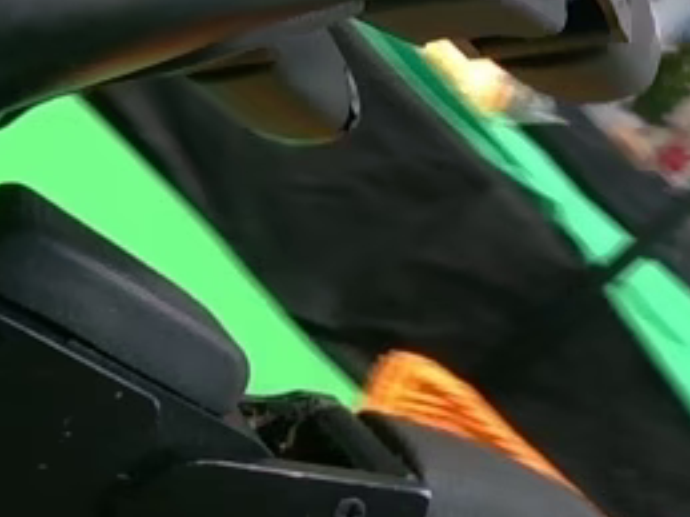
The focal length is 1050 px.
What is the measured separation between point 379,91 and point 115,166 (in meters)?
0.357

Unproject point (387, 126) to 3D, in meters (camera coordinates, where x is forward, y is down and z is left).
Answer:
(0.918, -0.115, -0.038)

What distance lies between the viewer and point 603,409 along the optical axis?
0.957 meters

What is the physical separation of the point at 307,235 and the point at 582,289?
253 millimetres

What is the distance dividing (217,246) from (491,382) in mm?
425

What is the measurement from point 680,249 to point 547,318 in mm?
417

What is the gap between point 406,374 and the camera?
1.679ft

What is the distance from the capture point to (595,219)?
103.1 centimetres

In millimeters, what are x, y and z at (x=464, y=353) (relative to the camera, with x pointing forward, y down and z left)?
(975, 88, -113)

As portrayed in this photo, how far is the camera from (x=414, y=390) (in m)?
0.508

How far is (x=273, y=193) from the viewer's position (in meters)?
0.953

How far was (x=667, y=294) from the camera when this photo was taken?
1092mm

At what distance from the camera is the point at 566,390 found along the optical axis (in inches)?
37.83

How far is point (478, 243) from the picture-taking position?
0.942 m

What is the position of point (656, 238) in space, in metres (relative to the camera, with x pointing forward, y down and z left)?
(0.904, -0.018, -0.275)

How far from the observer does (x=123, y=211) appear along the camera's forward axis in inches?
22.49

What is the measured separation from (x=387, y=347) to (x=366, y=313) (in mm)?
40
